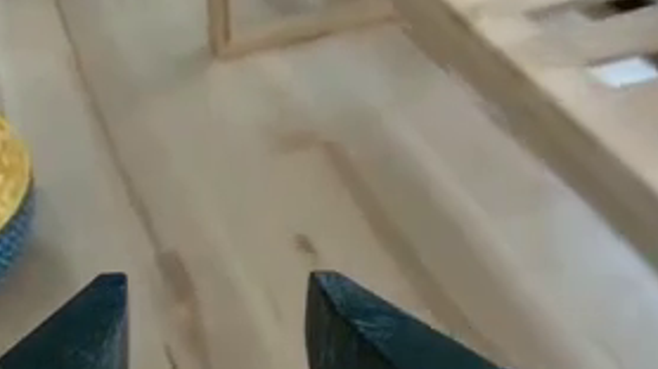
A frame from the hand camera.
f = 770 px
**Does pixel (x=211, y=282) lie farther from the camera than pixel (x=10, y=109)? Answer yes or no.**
no

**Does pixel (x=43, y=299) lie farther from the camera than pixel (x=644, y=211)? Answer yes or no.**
yes

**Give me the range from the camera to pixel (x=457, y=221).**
41.7 centimeters

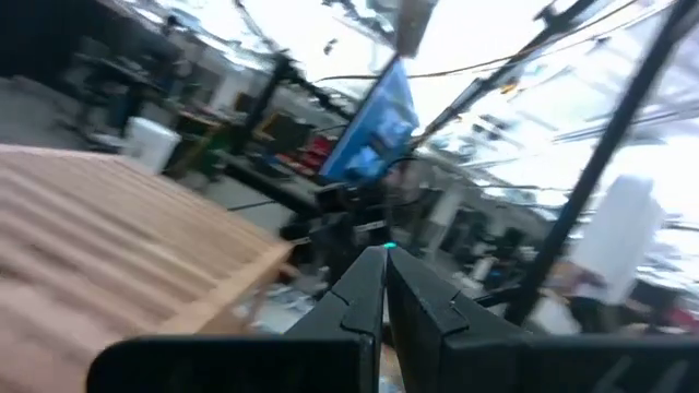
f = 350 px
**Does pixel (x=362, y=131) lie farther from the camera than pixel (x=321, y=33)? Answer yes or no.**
no

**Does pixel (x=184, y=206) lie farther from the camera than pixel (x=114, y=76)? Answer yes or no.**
no

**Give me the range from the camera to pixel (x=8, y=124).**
301.3 centimeters

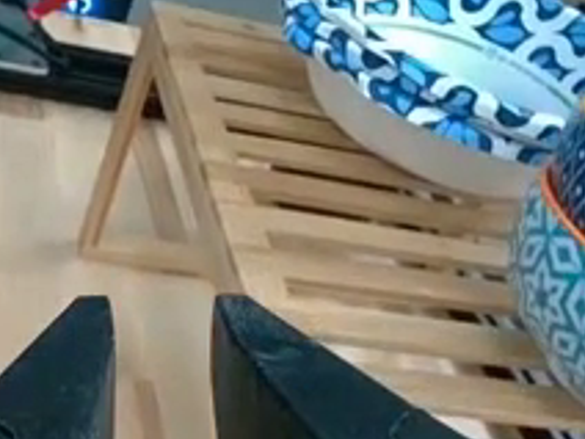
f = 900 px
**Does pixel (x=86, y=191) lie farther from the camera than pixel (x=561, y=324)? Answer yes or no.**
yes

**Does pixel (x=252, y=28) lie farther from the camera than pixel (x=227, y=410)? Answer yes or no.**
yes

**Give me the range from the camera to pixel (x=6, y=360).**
46.2 centimeters

